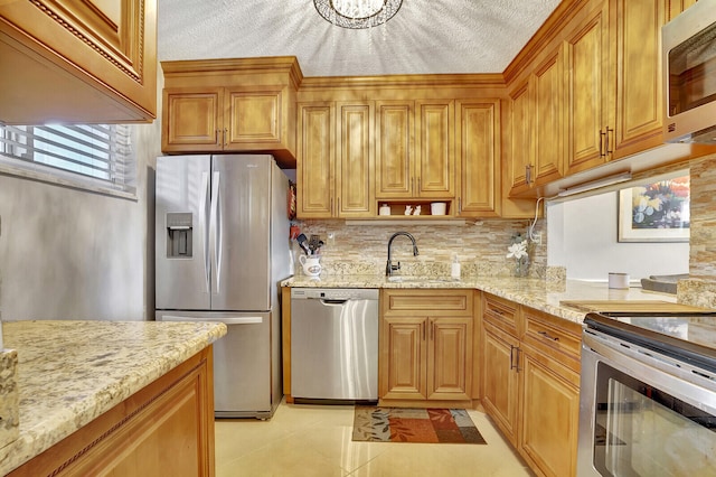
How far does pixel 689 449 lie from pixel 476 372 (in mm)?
1589

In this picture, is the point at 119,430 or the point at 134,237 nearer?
the point at 119,430

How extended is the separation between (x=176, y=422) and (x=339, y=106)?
248 cm

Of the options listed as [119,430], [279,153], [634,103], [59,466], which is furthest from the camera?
[279,153]

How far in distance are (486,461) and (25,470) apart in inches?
80.5

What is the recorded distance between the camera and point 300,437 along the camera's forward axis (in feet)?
6.97

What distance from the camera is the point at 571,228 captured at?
2592 mm

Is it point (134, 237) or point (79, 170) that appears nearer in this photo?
point (79, 170)

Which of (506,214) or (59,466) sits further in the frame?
(506,214)

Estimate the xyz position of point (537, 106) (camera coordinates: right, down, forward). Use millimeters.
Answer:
(1178, -862, 2279)

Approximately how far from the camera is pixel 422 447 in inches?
79.7

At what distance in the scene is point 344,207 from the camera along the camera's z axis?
2.78 meters

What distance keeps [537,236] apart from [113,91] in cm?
287

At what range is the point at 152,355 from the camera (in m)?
0.75

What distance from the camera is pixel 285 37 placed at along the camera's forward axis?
2211mm

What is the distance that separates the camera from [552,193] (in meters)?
2.54

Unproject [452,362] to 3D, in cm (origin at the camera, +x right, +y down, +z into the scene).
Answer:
(67, 87, 246)

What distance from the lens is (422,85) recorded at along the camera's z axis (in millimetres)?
2754

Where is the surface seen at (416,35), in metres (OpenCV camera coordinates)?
(0.37, -1.26, 2.16)

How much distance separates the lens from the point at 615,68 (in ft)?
5.21

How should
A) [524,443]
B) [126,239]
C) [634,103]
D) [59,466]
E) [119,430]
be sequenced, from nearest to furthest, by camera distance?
[59,466] → [119,430] → [634,103] → [524,443] → [126,239]

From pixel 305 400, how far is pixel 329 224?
1.42m

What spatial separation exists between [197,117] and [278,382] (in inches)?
79.6
